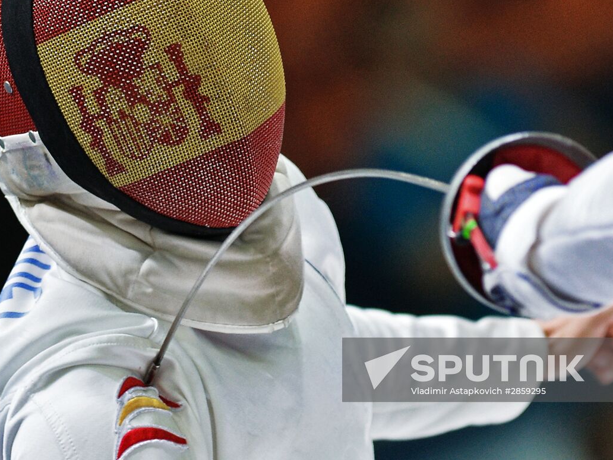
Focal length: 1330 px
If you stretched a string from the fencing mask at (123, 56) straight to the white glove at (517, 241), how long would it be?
33.9 cm
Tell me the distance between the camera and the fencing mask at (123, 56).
105.1 cm
